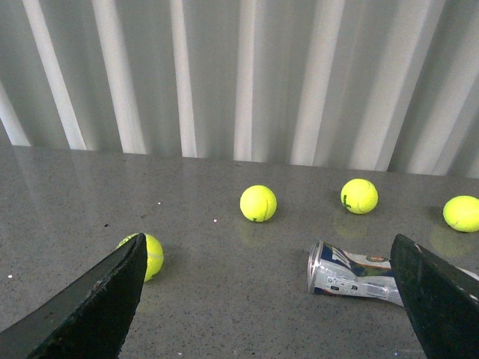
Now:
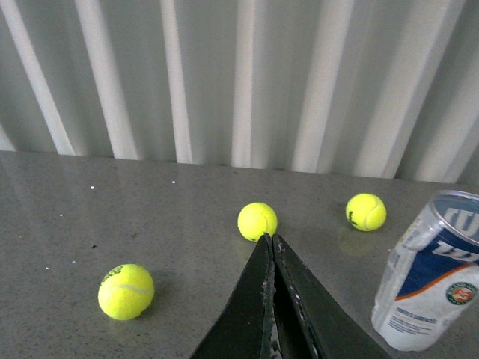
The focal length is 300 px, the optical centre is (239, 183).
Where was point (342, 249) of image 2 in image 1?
[337, 229]
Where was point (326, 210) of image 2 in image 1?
[323, 197]
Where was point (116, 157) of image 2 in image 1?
[125, 151]
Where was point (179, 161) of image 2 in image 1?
[184, 155]
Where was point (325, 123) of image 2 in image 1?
[320, 117]
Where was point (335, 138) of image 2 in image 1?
[330, 132]
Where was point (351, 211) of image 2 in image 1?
[345, 194]
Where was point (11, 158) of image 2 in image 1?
[27, 151]
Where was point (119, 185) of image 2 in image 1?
[128, 175]
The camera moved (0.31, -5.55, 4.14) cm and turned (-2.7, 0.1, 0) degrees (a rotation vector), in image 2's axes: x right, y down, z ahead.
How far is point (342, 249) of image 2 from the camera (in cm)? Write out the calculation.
Match in image 1: (337, 229)
Lens distortion: small
With the camera's turn undone = (337, 229) rotated by (2.7, -0.1, 0) degrees = (336, 215)
Parallax in y = 215 - 249 = -34 px
Pixels from centre = 215 - 183 = 32 px
Depth = (focal length * move down - pixels from centre * move ahead) / parallax = (300 * (-5.55) - 32 * 4.14) / (-34) = (-1665 - 132.48) / (-34) = -1797.48 / (-34) = 52.9 cm
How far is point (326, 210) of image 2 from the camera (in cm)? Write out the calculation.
Match in image 1: (323, 197)
Lens distortion: small
With the camera's turn undone = (323, 197) rotated by (2.7, -0.1, 0) degrees = (322, 183)
Parallax in y = 183 - 210 = -27 px
Pixels from centre = 183 - 183 = 0 px
Depth = (focal length * move down - pixels from centre * move ahead) / parallax = (300 * (-5.55) - 0 * 4.14) / (-27) = (-1665 - 0) / (-27) = -1665 / (-27) = 61.7 cm
